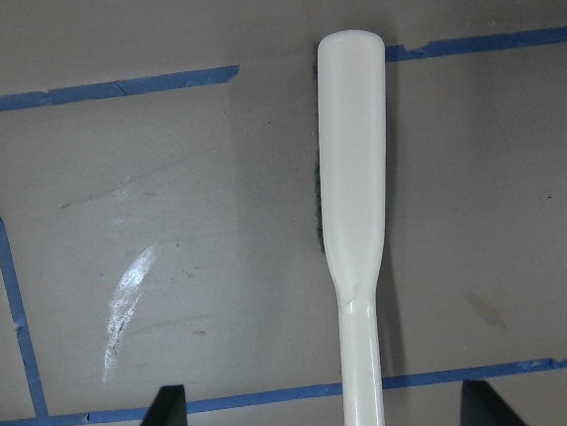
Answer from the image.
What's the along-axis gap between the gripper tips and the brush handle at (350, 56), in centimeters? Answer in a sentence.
The fingertips would come level with the brush handle at (350, 56) after a forward move of 12 cm.

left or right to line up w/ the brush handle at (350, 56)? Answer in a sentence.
To reach the brush handle at (350, 56), the hand has to go right.

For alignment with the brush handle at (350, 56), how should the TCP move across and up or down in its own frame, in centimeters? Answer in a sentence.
The alignment correction needed for the brush handle at (350, 56) in the gripper's own frame is 2 cm right and 14 cm up.

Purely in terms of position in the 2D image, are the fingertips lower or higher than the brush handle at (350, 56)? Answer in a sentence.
The fingertips are lower in the 2D image.

